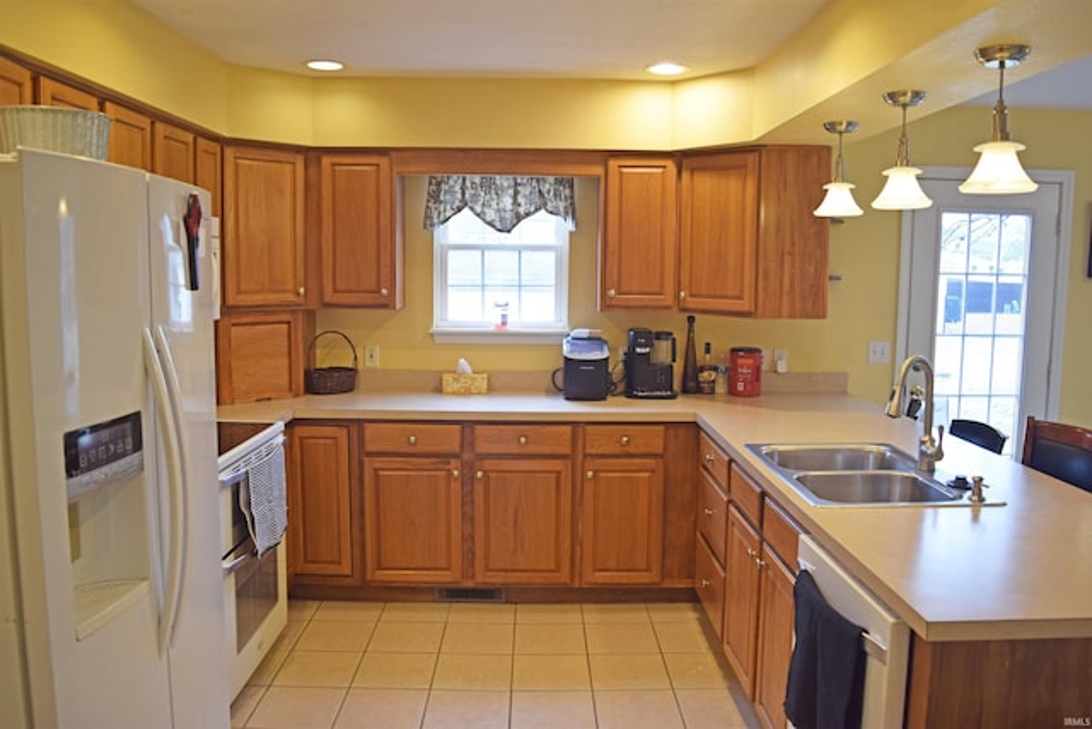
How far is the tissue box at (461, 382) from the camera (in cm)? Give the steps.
Edges: (440, 383), (489, 384)
Actual span ~ 23.8 cm
Span in pixels = sqrt((489 - 440)**2 + (384 - 383)**2) = 49 px
Focal length ~ 820 px
Depth = focal length * actual span / span in pixels = 820 * 23.8 / 49 = 398.3 cm
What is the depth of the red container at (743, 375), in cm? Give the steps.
Edges: (745, 346), (745, 397)
Actual span ~ 24.2 cm
Span in pixels = 397 - 346 = 51 px
Depth = focal length * actual span / span in pixels = 820 * 24.2 / 51 = 389.1 cm
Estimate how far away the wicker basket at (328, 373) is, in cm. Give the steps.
Edges: (331, 329), (331, 394)
Actual span ~ 31.0 cm
Span in pixels = 394 - 329 = 65 px
Depth = focal length * actual span / span in pixels = 820 * 31.0 / 65 = 391.1 cm
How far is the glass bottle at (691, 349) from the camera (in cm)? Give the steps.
Edges: (690, 314), (690, 394)
Actual span ~ 38.8 cm
Span in pixels = 394 - 314 = 80 px
Depth = focal length * actual span / span in pixels = 820 * 38.8 / 80 = 397.7 cm
